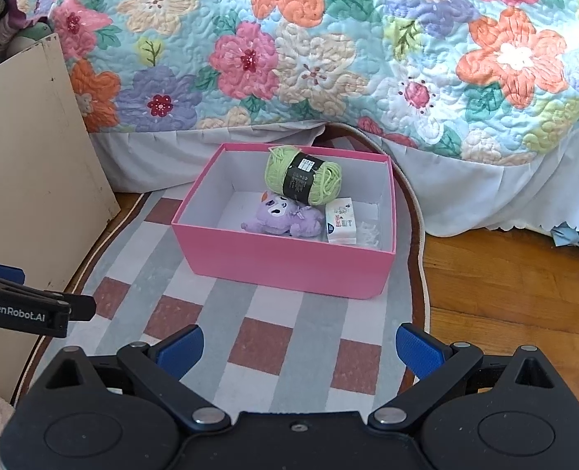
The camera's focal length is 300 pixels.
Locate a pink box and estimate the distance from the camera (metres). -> <284, 262>, 0.371m
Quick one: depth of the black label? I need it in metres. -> 0.423m
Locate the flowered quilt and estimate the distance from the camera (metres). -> <341, 54>, 0.361m
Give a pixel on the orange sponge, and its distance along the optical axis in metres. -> No orange sponge in view
